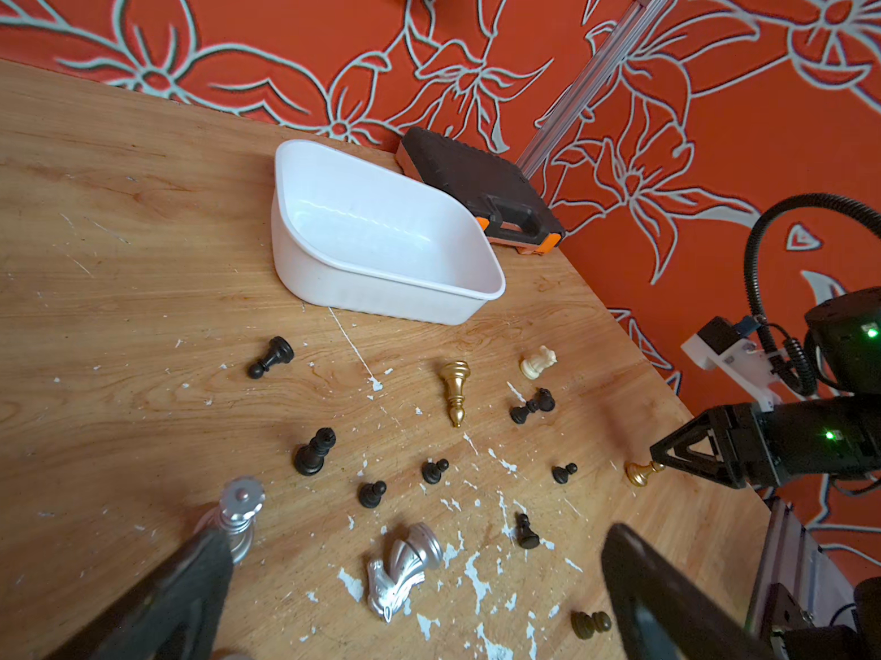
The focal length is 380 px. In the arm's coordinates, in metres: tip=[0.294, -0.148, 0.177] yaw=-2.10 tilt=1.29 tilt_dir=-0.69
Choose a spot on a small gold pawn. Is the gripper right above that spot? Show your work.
Small gold pawn: at (454, 372)
Where the gripper would land: (265, 641)
Error right in the image ≈ 0.119 m
Error up in the image ≈ 0.192 m
Image right, in the arm's axes = (cos(yaw), sin(yaw)) = (cos(-2.10), sin(-2.10)) = (-0.505, -0.863)
Image up, in the arm's axes = (-sin(yaw), cos(yaw)) = (0.863, -0.505)
Move = error right * image right + error up * image up = 0.119 * (-0.505, -0.863) + 0.192 * (0.863, -0.505) = (0.106, -0.200) m
Target = tip + move = (0.294, -0.148) + (0.106, -0.200) = (0.400, -0.348) m
Distance to move = sqrt(0.106^2 + (-0.200)^2) = 0.226 m
Lined up (within 0.02 m)? 0.226 >= 0.02, so no
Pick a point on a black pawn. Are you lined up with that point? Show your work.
Black pawn: at (281, 354)
Where the gripper would land: (265, 641)
Error right in the image ≈ -0.034 m (as if seen from straight overhead; perspective puts the point's pixel right of the landing spot)
Error up in the image ≈ 0.156 m
Image right, in the arm's axes = (cos(yaw), sin(yaw)) = (cos(-2.10), sin(-2.10)) = (-0.505, -0.863)
Image up, in the arm's axes = (-sin(yaw), cos(yaw)) = (0.863, -0.505)
Move = error right * image right + error up * image up = -0.034 * (-0.505, -0.863) + 0.156 * (0.863, -0.505) = (0.152, -0.049) m
Target = tip + move = (0.294, -0.148) + (0.152, -0.049) = (0.446, -0.197) m
Distance to move = sqrt(0.152^2 + (-0.049)^2) = 0.160 m
Lined up (within 0.02 m)? 0.160 >= 0.02, so no
